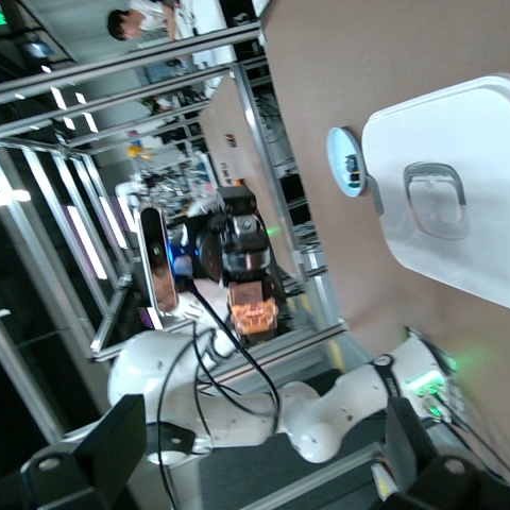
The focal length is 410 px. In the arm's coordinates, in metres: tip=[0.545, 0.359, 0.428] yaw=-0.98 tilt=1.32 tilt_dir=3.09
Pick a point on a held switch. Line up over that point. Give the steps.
Held switch: pixel (249, 303)
Where the gripper would land: right of the picture
Offset right in the picture ≈ -0.120 m
Offset up in the picture ≈ -0.151 m
Picture right, in the arm's axes = (cos(yaw), sin(yaw)) = (cos(-0.98), sin(-0.98)) = (0.557, -0.830)
Picture up, in the arm's axes = (-sin(yaw), cos(yaw)) = (0.830, 0.557)
Move = offset right * picture right + offset up * picture up = -0.120 * (0.557, -0.830) + (-0.151) * (0.830, 0.557) = (-0.192, 0.015) m
New position = tip + move = (0.545, 0.359) + (-0.192, 0.015) = (0.353, 0.374) m
Length of the move = sqrt((-0.192)^2 + 0.015^2) = 0.193 m
Lined up before the move (within 0.02 m)? 0.193 >= 0.02, so no
